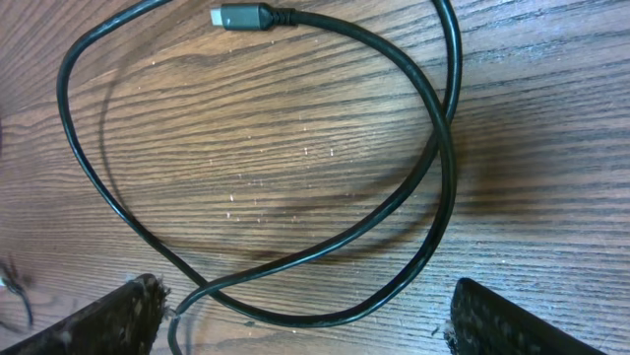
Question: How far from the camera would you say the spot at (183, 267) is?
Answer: Its depth is about 20 cm.

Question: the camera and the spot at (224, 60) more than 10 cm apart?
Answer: Yes

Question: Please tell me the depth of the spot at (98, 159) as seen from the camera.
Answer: It's about 22 cm away.

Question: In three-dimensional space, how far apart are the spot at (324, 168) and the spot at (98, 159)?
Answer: Roughly 17 cm.

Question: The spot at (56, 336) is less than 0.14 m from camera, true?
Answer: Yes

